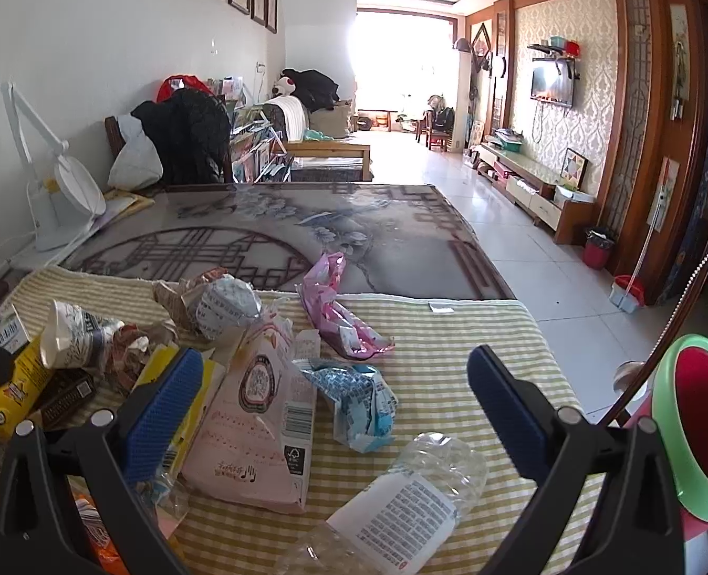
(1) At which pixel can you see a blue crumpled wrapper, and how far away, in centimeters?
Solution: (x=358, y=399), 20.2cm
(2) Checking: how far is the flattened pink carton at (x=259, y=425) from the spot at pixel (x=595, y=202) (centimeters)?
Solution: 271.5
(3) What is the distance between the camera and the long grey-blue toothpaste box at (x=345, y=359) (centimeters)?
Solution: can't see any long grey-blue toothpaste box
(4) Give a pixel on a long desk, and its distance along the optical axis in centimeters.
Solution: (x=284, y=241), 45.4cm
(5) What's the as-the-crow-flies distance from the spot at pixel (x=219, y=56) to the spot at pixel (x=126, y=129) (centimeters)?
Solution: 104.5
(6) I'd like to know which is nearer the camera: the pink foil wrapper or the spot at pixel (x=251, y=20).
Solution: pink foil wrapper
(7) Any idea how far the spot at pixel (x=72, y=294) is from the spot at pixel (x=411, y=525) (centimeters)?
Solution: 46.5
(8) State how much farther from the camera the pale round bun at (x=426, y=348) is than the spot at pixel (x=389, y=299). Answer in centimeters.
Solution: no pale round bun visible
